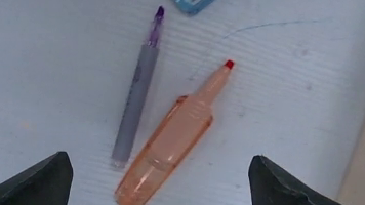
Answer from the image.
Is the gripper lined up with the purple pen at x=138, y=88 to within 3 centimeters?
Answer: no
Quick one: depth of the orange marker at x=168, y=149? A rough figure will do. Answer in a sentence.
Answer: Measured from the camera, the orange marker at x=168, y=149 is 26 centimeters away.
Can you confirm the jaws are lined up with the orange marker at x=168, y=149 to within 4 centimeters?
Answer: no
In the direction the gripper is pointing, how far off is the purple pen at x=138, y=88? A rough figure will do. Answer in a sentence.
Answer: Only counting the approach direction, the purple pen at x=138, y=88 is forward of the fingertip plane by 10 centimeters.
